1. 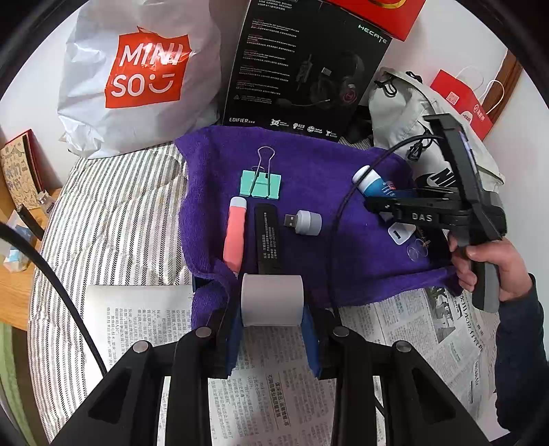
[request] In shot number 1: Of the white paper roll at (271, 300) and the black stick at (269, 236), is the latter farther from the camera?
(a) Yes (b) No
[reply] a
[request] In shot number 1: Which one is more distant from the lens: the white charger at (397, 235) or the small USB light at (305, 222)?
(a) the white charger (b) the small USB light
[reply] a
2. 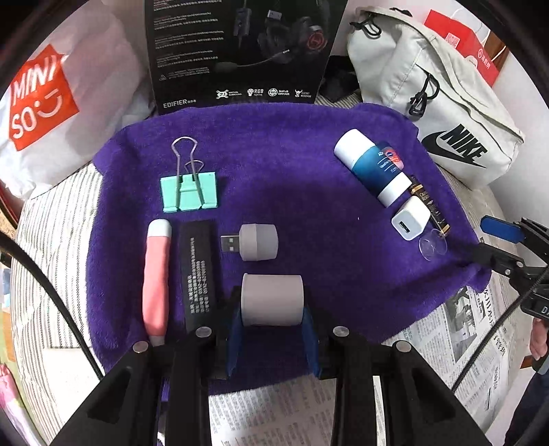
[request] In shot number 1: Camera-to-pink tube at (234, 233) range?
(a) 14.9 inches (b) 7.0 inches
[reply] b
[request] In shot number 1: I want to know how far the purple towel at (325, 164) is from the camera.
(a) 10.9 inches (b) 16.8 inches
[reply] a
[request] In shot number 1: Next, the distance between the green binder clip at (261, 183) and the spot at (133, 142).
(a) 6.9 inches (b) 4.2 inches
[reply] a
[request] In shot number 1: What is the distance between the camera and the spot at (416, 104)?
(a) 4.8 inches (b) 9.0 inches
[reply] b
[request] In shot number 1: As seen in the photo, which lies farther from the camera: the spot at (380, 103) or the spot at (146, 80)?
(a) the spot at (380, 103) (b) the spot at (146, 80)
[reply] a
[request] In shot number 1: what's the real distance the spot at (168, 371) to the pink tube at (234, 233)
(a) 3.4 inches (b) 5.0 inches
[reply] b
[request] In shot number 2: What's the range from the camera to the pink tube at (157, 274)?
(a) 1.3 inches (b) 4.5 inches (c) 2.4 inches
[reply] b
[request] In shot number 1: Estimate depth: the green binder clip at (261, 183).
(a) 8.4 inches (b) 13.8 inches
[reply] a
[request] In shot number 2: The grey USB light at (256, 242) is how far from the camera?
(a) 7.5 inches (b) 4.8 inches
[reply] b
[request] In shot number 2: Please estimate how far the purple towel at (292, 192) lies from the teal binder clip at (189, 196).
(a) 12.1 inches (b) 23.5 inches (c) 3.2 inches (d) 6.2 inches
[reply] c
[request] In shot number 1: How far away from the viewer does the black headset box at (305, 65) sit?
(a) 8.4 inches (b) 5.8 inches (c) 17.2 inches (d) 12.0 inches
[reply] a
